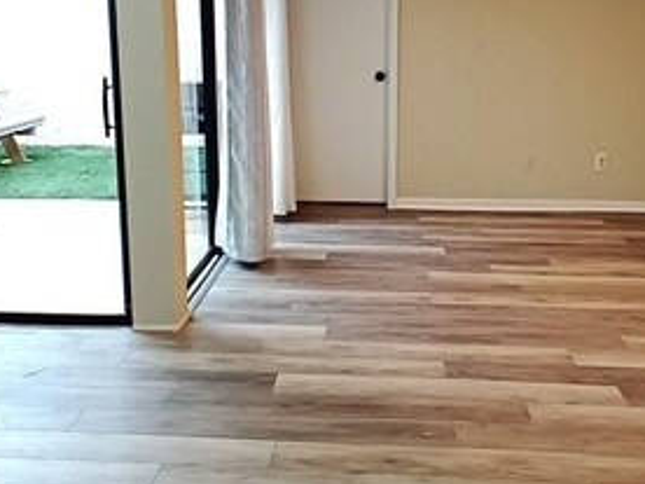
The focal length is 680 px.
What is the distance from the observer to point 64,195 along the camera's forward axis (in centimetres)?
525

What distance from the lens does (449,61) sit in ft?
15.4

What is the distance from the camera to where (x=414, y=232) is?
4422mm

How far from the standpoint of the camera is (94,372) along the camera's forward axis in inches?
106

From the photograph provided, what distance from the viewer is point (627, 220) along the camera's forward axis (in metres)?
4.64

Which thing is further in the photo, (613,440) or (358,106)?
(358,106)

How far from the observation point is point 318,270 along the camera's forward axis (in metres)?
3.75

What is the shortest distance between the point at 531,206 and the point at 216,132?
94.7 inches

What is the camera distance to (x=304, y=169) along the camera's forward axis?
5123mm

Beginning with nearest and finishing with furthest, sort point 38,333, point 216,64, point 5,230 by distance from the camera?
point 38,333 < point 216,64 < point 5,230

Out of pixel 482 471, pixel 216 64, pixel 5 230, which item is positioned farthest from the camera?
pixel 5 230

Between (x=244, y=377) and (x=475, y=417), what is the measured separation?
2.84 ft

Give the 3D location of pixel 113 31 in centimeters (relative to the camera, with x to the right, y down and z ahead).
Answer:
(-85, -87, 271)

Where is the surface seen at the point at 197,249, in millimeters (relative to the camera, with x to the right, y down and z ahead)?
(-689, 18, 3820)

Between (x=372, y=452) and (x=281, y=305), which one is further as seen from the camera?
(x=281, y=305)

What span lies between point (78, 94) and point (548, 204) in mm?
3295

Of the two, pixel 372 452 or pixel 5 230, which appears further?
pixel 5 230

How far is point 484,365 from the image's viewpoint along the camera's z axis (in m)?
2.70

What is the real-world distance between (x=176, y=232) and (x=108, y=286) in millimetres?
748

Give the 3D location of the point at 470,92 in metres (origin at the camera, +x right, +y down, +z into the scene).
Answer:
(1.08, -1.09, 4.75)

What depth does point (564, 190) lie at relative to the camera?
16.0 ft

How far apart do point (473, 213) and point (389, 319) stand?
1.98 metres

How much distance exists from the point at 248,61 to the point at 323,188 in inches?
66.5
